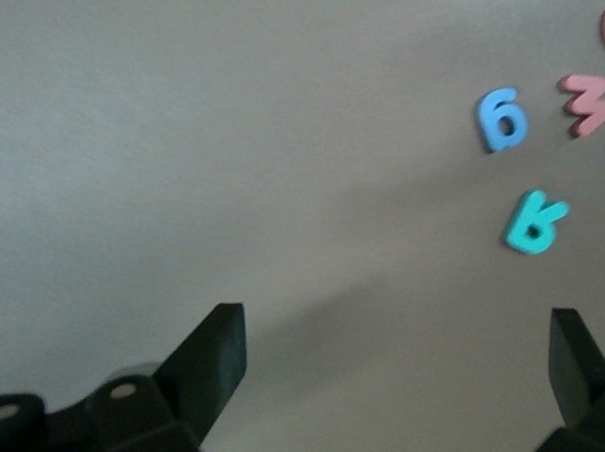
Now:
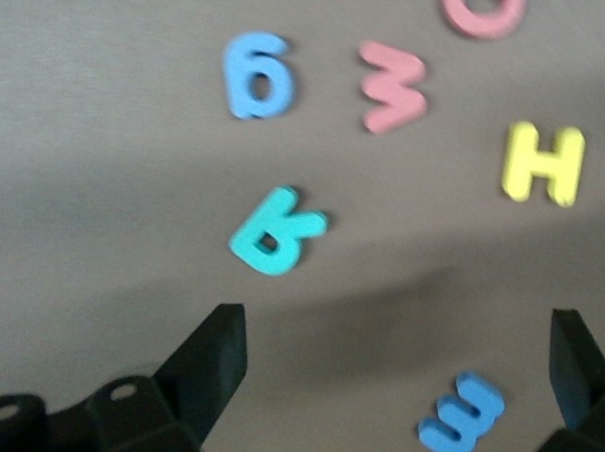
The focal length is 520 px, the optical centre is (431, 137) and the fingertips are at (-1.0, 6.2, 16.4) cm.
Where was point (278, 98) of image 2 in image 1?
[519, 130]
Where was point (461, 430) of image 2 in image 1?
out of view
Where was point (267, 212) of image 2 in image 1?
[528, 210]
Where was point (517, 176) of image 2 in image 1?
out of view
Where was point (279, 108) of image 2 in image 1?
[521, 137]
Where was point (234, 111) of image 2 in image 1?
[492, 147]
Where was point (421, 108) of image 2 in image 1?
out of view
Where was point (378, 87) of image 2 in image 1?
[580, 104]
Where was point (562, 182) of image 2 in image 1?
out of view
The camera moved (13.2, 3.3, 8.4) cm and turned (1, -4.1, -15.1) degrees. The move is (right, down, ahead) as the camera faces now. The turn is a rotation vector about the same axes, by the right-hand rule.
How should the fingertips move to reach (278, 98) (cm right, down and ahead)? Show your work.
In image 1: (519, 130)
Lens distortion: small
Corrected for the turn = (519, 130) rotated by (-1, 4.1, 15.1) degrees = (555, 167)
Shift in x = 555 − 278 = 277 px
Pixels from centre = 555 − 431 = 124 px
Depth = (focal length × move right − pixels from centre × move ahead) ÷ shift = (520 × 13.2 − 124 × 8.4) ÷ 277 = (6864 − 1041.6) ÷ 277 = 5822.4 ÷ 277 = 21.0 cm
Right of the camera = (x − centre x) × depth ÷ focal length = (278 − 431) × 21.0 ÷ 520 = -6.2 cm
Down from the camera = (y − centre y) × depth ÷ focal length = (98 − 137) × 21.0 ÷ 520 = -1.6 cm
From the fingertips = (right, down, depth) − fingertips = (-6.2, -1.6, 21.0) − (-1.0, 6.2, 16.4) = (-5.2, -7.8, 4.6) cm
Would closing now pinch that exact spot? no
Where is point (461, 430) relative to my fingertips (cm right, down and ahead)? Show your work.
In image 1: out of view, so can't triangulate
Depth by eye ≈ 22.7 cm
Right of the camera = (x − centre x) × depth ÷ focal length = (461 − 431) × 22.7 ÷ 520 = 1.3 cm
Down from the camera = (y − centre y) × depth ÷ focal length = (430 − 137) × 22.7 ÷ 520 = 12.8 cm
From the fingertips = (right, down, depth) − fingertips = (1.3, 12.8, 22.7) − (-1.0, 6.2, 16.4) = (2.3, 6.6, 6.3) cm
Would closing now pinch that exact spot? no
